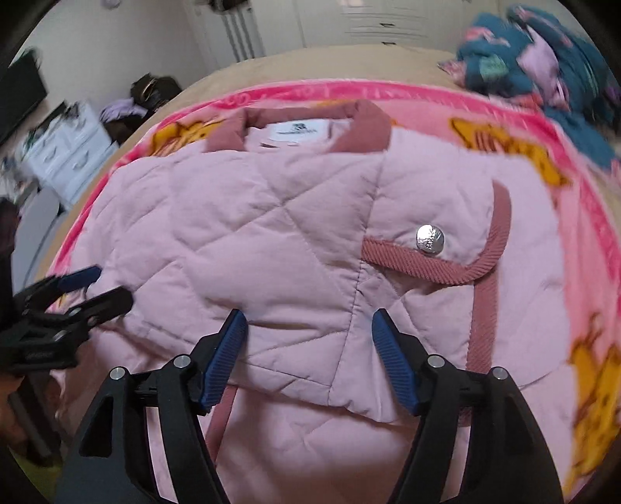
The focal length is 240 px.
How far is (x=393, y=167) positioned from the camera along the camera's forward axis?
0.12 m

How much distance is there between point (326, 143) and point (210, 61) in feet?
10.96

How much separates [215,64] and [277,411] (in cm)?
354.9

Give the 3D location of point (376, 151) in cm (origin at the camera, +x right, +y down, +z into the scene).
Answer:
(6.8, -10.3, 21.5)

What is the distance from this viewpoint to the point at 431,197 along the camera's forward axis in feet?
0.35

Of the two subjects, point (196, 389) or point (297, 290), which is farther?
point (297, 290)

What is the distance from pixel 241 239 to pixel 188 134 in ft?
1.40

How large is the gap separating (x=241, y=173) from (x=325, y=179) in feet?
0.19

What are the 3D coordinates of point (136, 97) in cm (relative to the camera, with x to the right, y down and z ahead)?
(-140.2, -127.6, 122.6)

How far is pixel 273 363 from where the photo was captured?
0.323 feet

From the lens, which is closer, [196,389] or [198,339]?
[196,389]

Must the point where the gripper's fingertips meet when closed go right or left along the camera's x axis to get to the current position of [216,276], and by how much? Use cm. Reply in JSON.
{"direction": "left", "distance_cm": 4.7}

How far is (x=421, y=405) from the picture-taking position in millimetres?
55

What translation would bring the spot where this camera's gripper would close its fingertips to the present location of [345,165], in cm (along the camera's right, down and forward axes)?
(2.0, -8.8, 0.1)

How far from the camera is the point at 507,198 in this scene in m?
0.09

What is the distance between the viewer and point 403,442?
0.09 meters

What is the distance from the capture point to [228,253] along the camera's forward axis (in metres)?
0.12

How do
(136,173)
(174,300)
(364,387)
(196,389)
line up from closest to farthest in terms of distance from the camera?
(196,389), (364,387), (174,300), (136,173)

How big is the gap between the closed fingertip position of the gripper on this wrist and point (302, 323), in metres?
0.03

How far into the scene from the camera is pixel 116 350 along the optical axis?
0.15m

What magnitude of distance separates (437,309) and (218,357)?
0.299ft

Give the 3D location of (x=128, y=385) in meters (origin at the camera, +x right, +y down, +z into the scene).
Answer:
(-0.061, 0.045, 0.054)

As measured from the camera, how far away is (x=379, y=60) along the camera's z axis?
0.64 metres

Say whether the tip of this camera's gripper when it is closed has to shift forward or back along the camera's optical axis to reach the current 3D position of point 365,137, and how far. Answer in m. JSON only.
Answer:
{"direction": "forward", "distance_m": 0.096}

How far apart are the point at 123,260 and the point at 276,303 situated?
0.409 ft

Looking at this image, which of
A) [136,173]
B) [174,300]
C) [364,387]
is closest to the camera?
[364,387]
